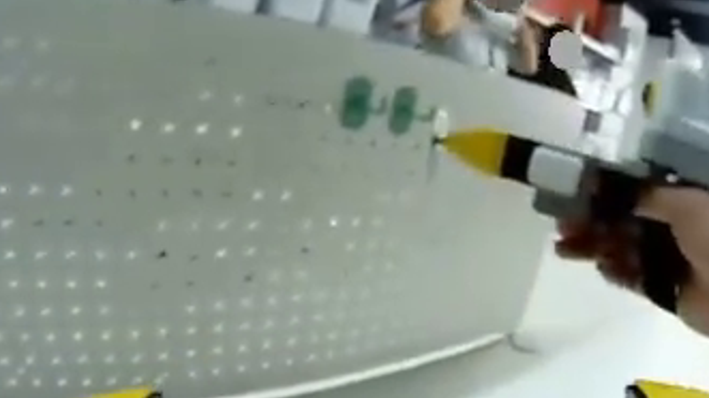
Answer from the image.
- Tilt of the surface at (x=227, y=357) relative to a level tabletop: 90 deg
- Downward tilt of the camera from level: 18 deg
